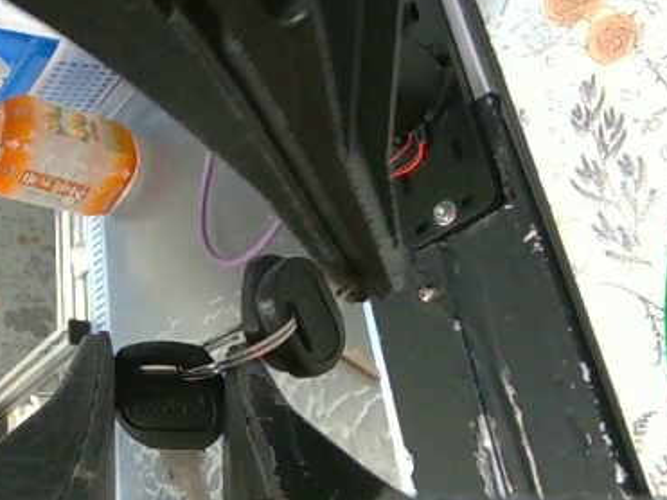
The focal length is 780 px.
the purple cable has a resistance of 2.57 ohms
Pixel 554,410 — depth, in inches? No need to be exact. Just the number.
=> 17
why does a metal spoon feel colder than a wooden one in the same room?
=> metal conducts heat away from your hand faster than wood does.
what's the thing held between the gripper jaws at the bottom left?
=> a key with a black plastic head
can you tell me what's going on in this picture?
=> a black gripper is holding a bunch of keys over a workspace, with a drink can off to one side and a flowery patterned surface on the other.
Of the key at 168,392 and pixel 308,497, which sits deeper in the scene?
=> key at 168,392
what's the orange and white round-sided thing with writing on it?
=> a drink can
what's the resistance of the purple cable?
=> the purple cable's resistance is 2.57 ohms.
